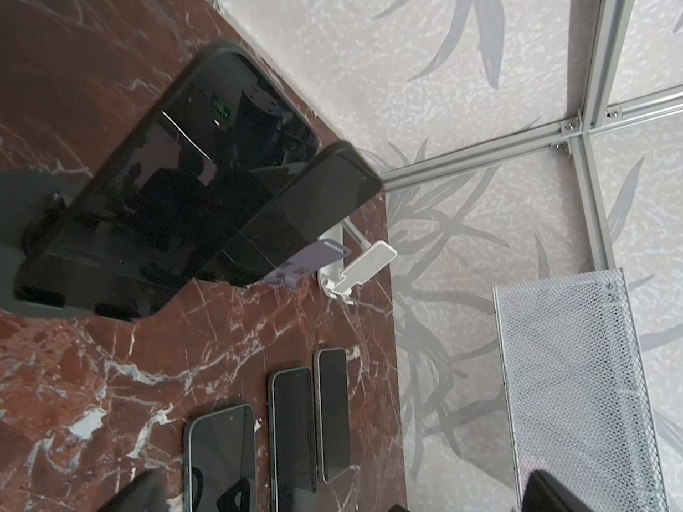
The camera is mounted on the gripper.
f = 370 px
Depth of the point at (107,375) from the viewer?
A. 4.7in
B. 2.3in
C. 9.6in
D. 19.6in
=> C
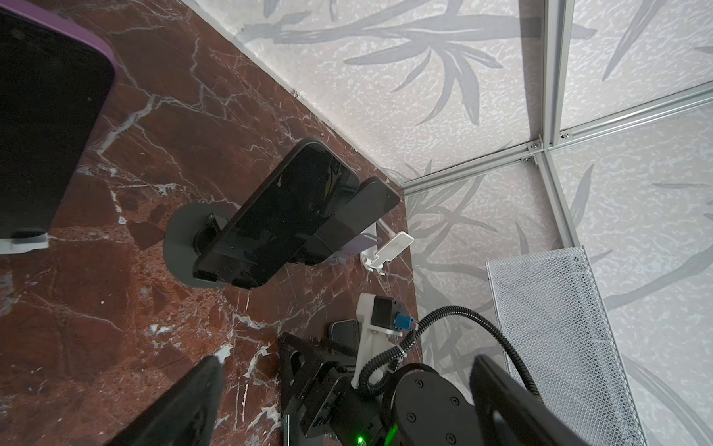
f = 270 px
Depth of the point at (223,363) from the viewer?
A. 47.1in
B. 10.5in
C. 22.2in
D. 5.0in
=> B
